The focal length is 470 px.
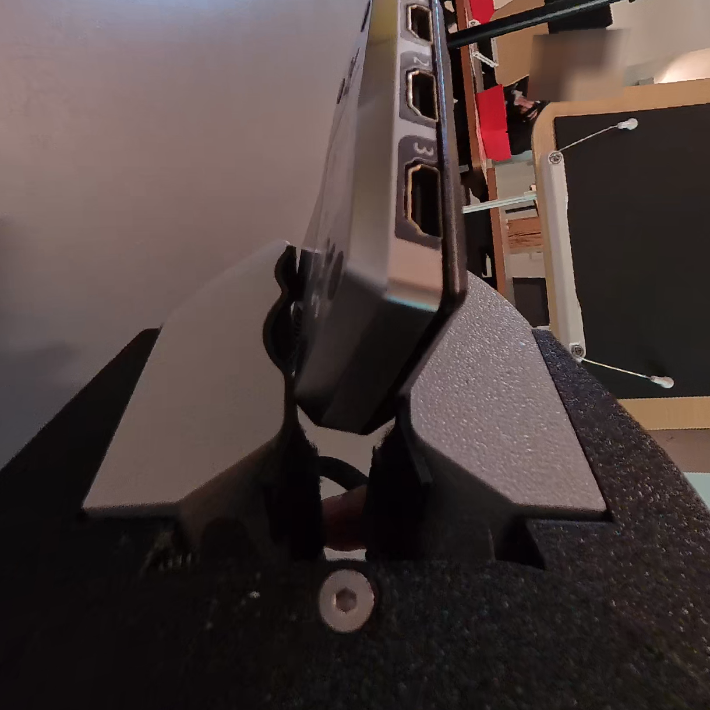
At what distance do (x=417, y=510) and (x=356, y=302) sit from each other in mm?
38

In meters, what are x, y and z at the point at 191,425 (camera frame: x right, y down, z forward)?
(-0.026, 0.010, 0.077)

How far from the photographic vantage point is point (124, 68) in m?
0.147

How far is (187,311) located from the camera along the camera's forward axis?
9.7cm

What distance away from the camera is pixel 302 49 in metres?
0.277

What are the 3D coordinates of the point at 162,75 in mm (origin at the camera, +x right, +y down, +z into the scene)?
(-74, -109, 163)

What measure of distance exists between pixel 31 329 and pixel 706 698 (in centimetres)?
14.6

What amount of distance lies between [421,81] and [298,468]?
154 mm

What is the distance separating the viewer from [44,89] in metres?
0.122

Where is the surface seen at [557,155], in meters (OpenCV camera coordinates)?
(0.201, -0.203, 0.437)

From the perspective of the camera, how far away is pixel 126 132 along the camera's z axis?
149mm

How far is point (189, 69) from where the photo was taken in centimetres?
17.7

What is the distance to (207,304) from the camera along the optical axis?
0.325 ft

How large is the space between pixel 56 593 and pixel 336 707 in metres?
0.034

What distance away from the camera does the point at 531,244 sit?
102.50 inches

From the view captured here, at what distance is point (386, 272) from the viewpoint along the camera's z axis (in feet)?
0.202
